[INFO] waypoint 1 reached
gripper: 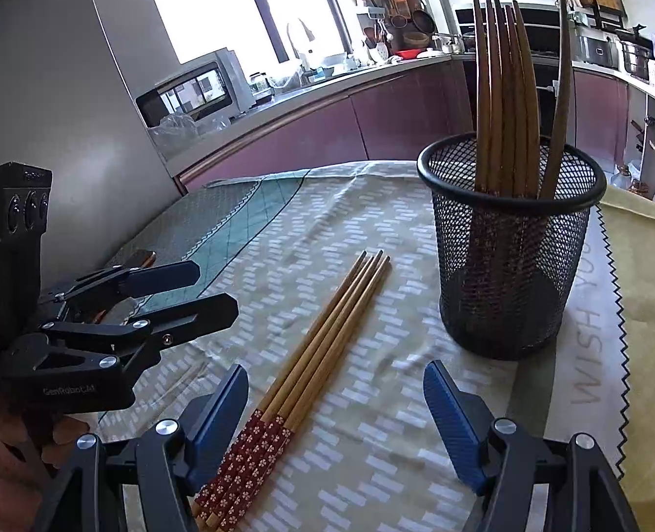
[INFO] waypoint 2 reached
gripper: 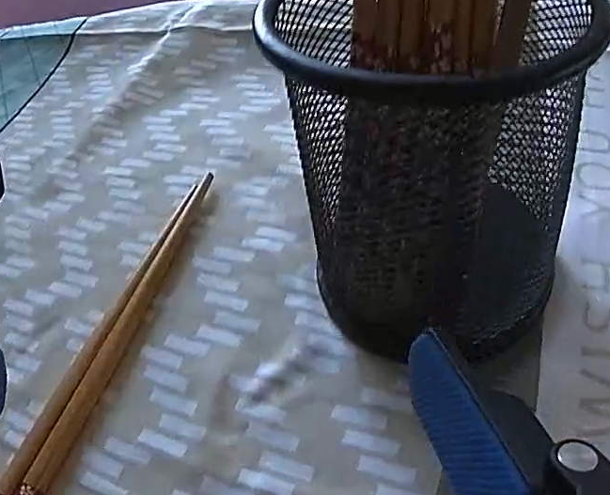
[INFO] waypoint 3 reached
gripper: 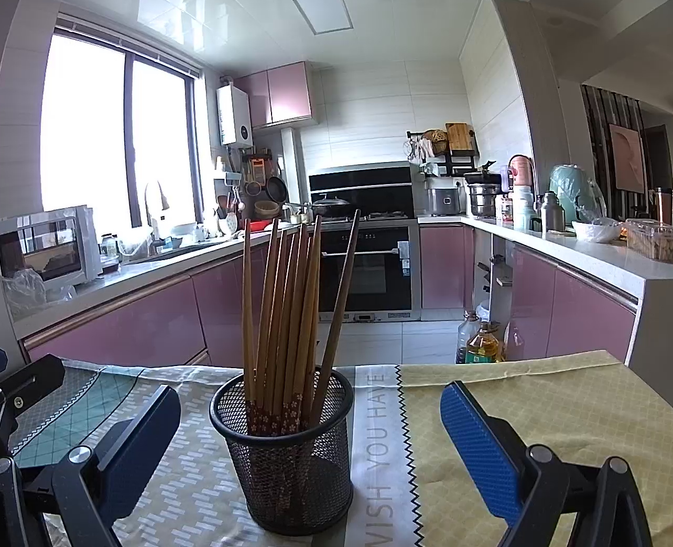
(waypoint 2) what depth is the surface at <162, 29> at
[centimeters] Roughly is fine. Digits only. 34
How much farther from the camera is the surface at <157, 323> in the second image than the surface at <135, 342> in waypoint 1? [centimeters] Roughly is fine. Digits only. 9
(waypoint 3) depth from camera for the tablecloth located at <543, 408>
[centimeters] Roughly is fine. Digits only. 26
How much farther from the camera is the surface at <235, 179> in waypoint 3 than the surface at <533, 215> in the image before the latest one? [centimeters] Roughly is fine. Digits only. 233
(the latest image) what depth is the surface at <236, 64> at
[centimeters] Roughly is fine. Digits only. 228
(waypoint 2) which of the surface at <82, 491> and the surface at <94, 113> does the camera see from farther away surface at <94, 113>
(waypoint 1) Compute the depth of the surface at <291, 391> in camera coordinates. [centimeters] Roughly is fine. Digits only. 16
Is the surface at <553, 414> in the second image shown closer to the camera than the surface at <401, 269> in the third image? Yes.
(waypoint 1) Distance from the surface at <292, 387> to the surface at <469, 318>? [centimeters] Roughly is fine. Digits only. 11
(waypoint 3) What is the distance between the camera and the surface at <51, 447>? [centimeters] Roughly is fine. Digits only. 22
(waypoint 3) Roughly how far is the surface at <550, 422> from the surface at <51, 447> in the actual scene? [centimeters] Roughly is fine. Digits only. 54
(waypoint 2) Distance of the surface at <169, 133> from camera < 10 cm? No.
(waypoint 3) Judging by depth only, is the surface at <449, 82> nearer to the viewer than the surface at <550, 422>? No.
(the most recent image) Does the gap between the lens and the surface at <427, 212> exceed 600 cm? No.
